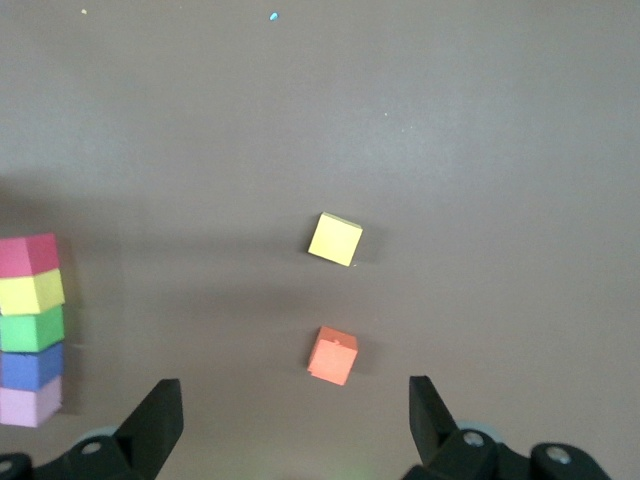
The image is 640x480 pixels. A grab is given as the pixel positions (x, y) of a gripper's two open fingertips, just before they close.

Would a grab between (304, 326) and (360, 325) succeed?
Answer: No

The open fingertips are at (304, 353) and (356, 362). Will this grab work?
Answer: Yes

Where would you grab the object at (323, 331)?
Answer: [[308, 345], [356, 361]]

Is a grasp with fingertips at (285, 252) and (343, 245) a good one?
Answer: No

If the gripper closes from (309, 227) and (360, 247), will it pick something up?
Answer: Yes

